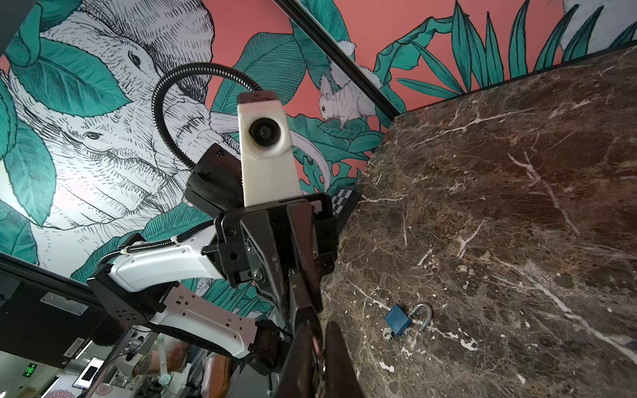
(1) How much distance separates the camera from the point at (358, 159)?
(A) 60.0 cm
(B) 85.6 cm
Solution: (B) 85.6 cm
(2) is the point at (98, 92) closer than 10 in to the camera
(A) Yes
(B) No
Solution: (B) No
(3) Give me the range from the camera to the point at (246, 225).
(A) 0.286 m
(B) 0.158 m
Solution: (B) 0.158 m
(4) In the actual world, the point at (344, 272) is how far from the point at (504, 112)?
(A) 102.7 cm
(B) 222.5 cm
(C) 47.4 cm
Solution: (C) 47.4 cm
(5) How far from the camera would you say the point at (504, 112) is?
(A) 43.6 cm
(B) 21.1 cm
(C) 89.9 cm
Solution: (A) 43.6 cm
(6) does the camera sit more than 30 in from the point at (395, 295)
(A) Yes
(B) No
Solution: (B) No
